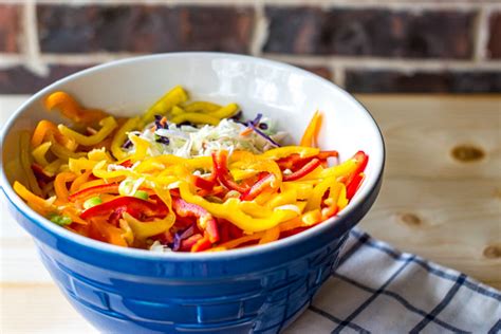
Measured point to point, the spot at (117, 146) and the red brick seen at (145, 28) are 15 inches apart.
Seen from the camera, of the red brick seen at (145, 28) and the yellow bell pepper strip seen at (236, 211) the further one is the red brick.
The sliced bell pepper seen at (129, 207) appears at a camera distance of 29 inches.
Taking depth into account, the sliced bell pepper seen at (129, 207) and the curled pepper slice seen at (72, 108) are 5 inches apart.
The depth of the curled pepper slice seen at (72, 108) is 33 inches.
